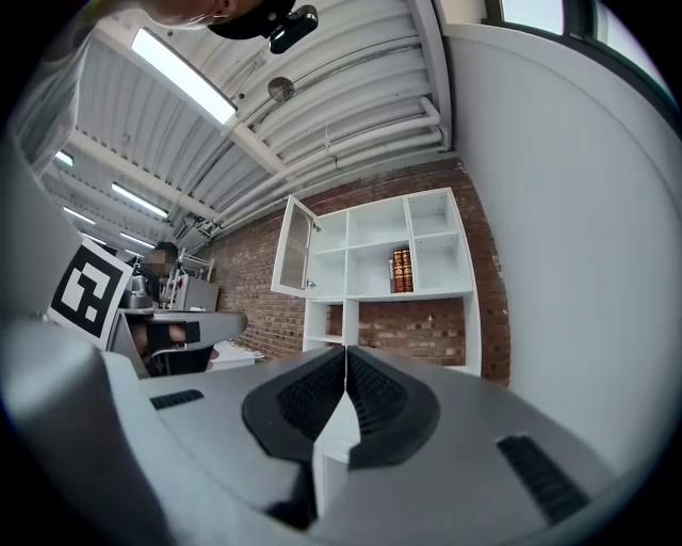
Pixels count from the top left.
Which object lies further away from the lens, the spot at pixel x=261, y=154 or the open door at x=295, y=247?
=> the spot at pixel x=261, y=154
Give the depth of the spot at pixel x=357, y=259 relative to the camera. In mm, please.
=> 1188 millimeters
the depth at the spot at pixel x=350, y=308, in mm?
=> 987 millimeters
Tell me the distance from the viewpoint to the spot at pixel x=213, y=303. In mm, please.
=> 2111 millimeters
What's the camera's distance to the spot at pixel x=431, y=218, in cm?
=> 107.6 centimeters
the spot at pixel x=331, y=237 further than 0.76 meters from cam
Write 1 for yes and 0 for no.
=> 1
